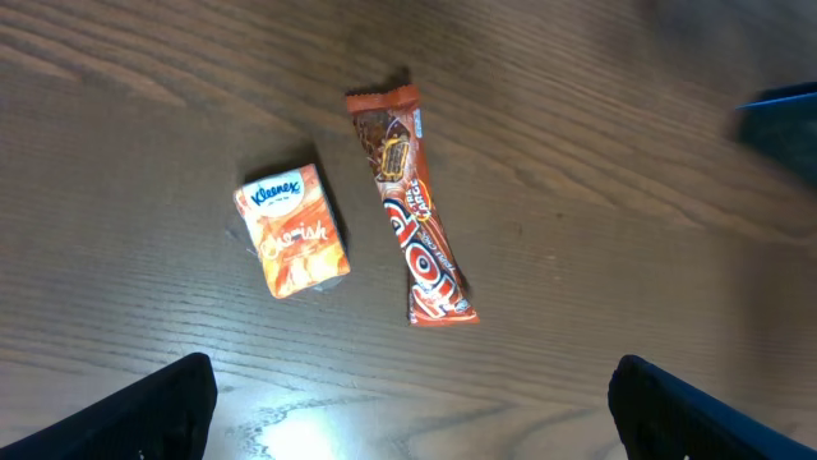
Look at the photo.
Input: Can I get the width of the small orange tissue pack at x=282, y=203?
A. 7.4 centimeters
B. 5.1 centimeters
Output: B.
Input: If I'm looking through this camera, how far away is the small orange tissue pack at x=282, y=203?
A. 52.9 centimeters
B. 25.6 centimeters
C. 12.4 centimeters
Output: B.
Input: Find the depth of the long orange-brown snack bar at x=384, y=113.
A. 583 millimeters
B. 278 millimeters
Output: B.
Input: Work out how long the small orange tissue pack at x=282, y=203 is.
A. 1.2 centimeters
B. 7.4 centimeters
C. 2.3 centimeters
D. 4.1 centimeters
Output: B.
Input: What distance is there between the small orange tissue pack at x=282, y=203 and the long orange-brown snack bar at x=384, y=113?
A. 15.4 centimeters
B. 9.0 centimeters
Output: B.
